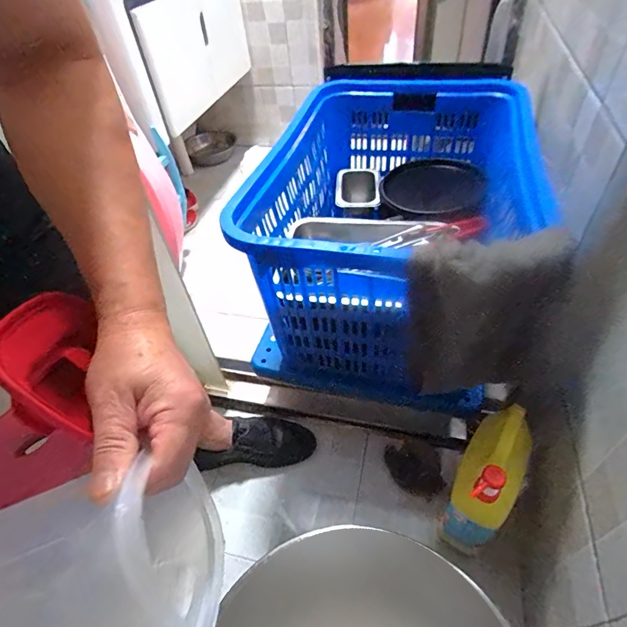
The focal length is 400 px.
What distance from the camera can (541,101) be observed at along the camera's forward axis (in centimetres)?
95.6

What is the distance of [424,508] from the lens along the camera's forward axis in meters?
0.757

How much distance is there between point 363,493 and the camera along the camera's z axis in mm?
793

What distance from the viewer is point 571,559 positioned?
0.508 meters

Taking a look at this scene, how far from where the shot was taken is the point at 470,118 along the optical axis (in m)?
0.855

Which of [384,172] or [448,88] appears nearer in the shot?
[448,88]

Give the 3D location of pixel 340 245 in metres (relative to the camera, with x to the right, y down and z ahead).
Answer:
(0.034, -0.087, 0.520)

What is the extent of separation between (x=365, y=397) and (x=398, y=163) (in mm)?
597

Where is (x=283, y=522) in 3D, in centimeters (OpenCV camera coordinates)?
(-5.6, 39.3, 75.4)

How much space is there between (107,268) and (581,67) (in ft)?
2.660

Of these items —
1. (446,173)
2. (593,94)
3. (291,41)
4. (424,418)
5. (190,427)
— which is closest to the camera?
(190,427)

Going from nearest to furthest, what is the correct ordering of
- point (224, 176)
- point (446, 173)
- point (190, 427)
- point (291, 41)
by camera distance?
point (190, 427)
point (446, 173)
point (291, 41)
point (224, 176)

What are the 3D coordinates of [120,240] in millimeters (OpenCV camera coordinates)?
(-148, -56, 309)

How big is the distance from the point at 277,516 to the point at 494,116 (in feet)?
2.865

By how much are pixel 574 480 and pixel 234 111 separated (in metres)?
1.726

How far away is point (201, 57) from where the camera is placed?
4.706ft

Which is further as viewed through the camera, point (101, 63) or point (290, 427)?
point (290, 427)

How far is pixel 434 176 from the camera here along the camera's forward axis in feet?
3.245

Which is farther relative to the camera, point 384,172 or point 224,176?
point 224,176

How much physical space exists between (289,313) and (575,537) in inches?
19.61

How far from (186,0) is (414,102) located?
95.7cm

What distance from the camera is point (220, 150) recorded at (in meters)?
1.789

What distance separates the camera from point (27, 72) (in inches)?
11.51
